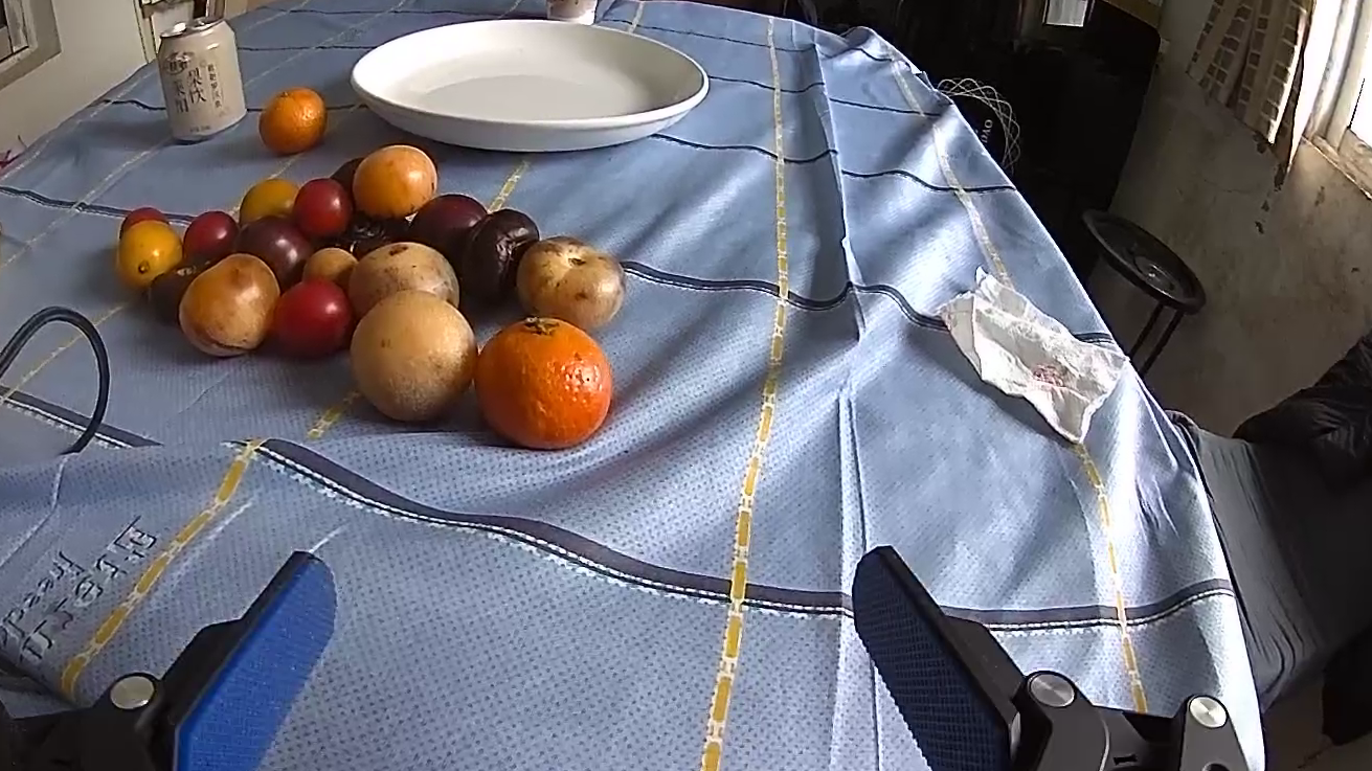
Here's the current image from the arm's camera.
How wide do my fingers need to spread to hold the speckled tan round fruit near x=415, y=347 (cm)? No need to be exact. around 4 cm
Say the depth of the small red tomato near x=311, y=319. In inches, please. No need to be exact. around 9 in
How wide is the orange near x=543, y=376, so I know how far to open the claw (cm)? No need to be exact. around 4 cm
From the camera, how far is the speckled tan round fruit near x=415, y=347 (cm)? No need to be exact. around 21 cm
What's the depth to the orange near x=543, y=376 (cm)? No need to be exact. around 20 cm
